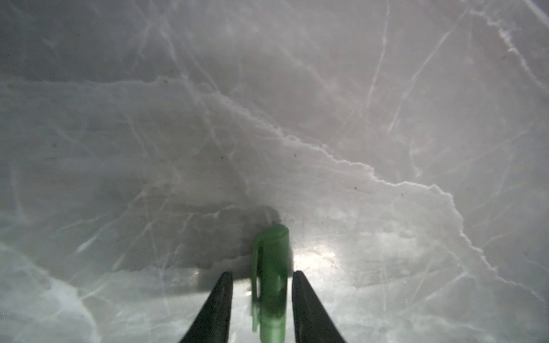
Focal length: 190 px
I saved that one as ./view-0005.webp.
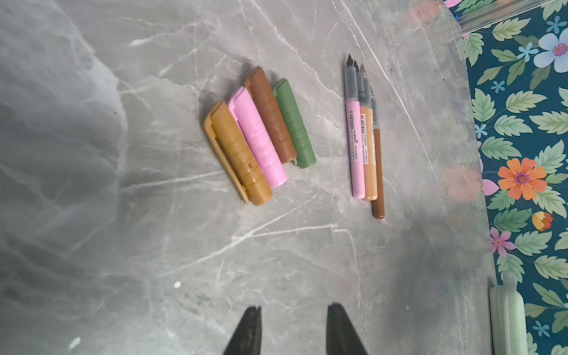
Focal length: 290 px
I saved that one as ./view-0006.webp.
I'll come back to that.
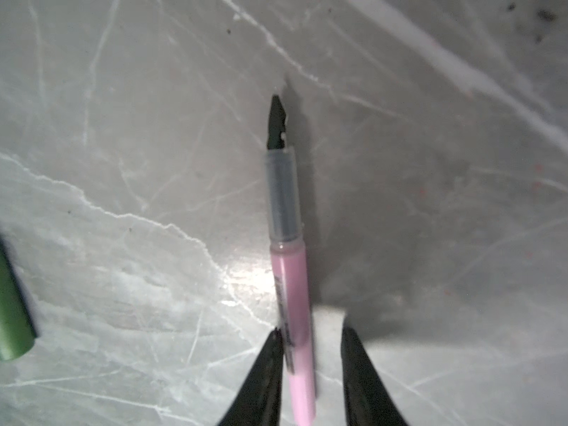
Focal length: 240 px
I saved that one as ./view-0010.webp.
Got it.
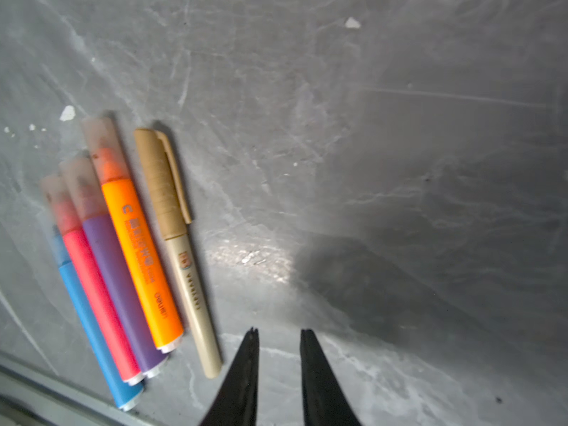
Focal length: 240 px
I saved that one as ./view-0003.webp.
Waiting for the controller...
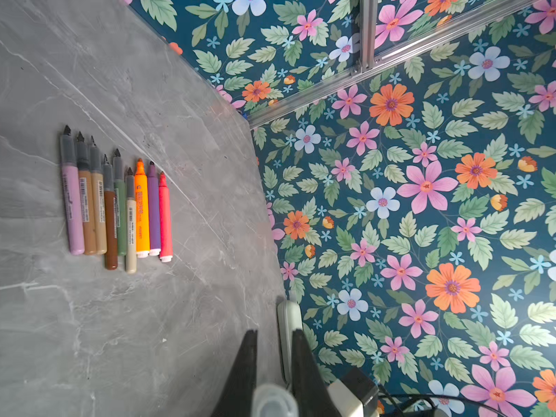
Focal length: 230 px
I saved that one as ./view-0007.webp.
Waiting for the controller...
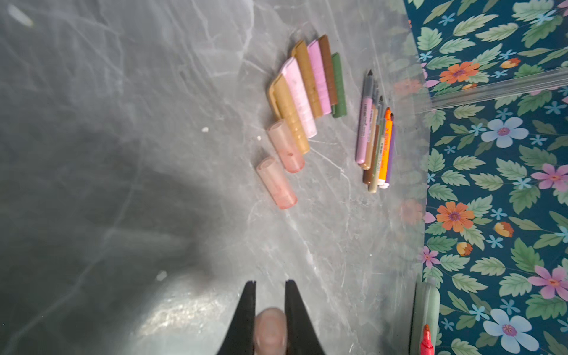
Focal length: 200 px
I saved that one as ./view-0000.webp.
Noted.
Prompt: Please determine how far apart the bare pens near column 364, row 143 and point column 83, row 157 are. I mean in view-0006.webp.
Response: The vector from the bare pens near column 364, row 143 to point column 83, row 157 has a length of 20.6 cm.

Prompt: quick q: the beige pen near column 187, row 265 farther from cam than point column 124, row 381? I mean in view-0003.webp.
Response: No

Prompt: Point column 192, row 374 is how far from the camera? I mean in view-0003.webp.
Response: The photo places point column 192, row 374 at a depth of 15.4 cm.

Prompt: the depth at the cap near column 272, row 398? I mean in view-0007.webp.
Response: From the lens, the cap near column 272, row 398 is about 6.3 cm away.

